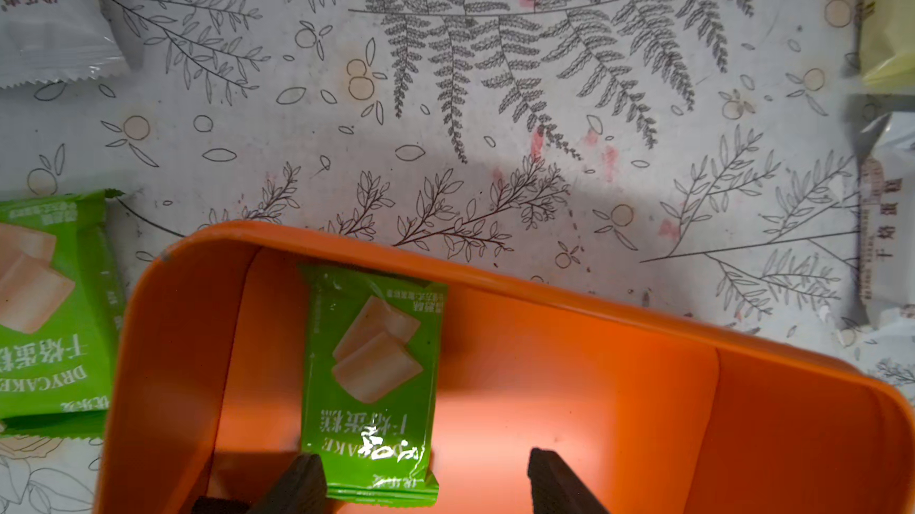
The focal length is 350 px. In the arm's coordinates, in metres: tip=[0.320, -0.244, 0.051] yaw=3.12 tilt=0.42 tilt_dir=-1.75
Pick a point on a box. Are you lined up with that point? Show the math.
Box: at (593, 385)
Spot straight below the gripper: (413, 430)
Gap right in the picture ≈ 0.071 m
Gap up in the picture ≈ 0.005 m
Picture right, in the arm's axes = (cos(yaw), sin(yaw)) = (cos(3.12), sin(3.12)) = (-1.000, 0.022)
Picture up, in the arm's axes = (-sin(yaw), cos(yaw)) = (-0.022, -1.000)
Move = gap right × picture right + gap up × picture up = 0.071 × (-1.000, 0.022) + 0.005 × (-0.022, -1.000) = (-0.071, -0.003) m
Target = tip + move = (0.320, -0.244) + (-0.071, -0.003) = (0.249, -0.247) m
Distance to move = √((-0.071)² + (-0.003)²) = 0.071 m
Lined up (within 0.02 m)? 0.071 ≥ 0.02, so no
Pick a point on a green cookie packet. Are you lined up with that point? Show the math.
Green cookie packet: at (373, 380)
Spot straight below the gripper: (413, 430)
Gap right in the picture ≈ -0.012 m
Gap up in the picture ≈ 0.016 m
Picture right, in the arm's axes = (cos(yaw), sin(yaw)) = (cos(3.12), sin(3.12)) = (-1.000, 0.022)
Picture up, in the arm's axes = (-sin(yaw), cos(yaw)) = (-0.022, -1.000)
Move = gap right × picture right + gap up × picture up = -0.012 × (-1.000, 0.022) + 0.016 × (-0.022, -1.000) = (0.012, -0.016) m
Target = tip + move = (0.320, -0.244) + (0.012, -0.016) = (0.332, -0.260) m
Distance to move = √(0.012² + (-0.016)²) = 0.02000 m
Lined up (within 0.02 m)? 0.02000 ≥ 0.02, so no
